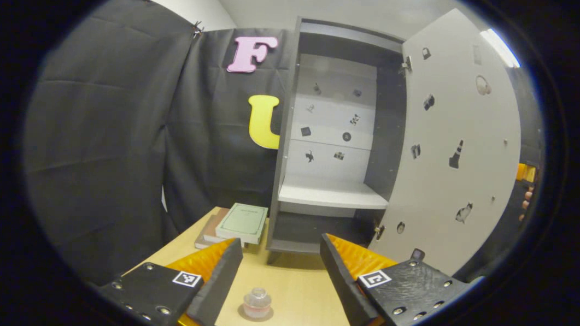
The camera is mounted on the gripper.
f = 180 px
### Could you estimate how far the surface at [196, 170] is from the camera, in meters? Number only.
0.926

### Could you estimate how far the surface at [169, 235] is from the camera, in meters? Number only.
0.906

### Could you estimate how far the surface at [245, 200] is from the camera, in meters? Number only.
0.963

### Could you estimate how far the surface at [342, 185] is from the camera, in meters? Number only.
0.674

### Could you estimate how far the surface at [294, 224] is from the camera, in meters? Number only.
0.677

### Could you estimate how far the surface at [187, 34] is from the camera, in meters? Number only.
0.711

